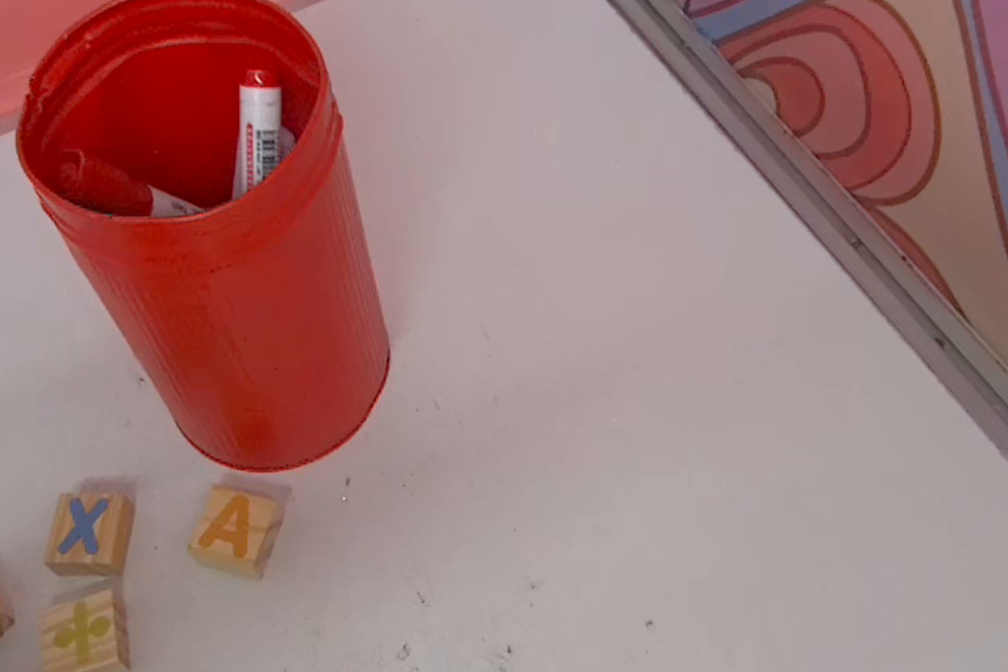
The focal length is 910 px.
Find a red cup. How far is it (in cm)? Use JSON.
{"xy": [212, 239], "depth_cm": 28.8}
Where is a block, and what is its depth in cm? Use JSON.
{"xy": [239, 527], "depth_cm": 38.3}
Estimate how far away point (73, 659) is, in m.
0.363
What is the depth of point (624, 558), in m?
0.375
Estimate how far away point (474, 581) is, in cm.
37.7
